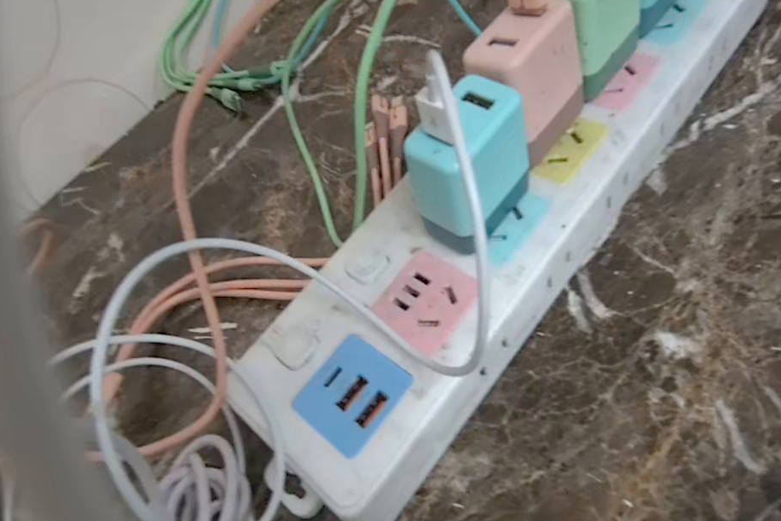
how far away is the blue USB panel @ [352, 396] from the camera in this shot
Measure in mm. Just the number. 201
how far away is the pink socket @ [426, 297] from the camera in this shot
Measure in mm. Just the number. 213
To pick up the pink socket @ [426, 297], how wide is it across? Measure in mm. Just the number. 32
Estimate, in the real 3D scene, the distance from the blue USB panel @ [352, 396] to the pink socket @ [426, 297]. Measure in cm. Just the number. 4.4
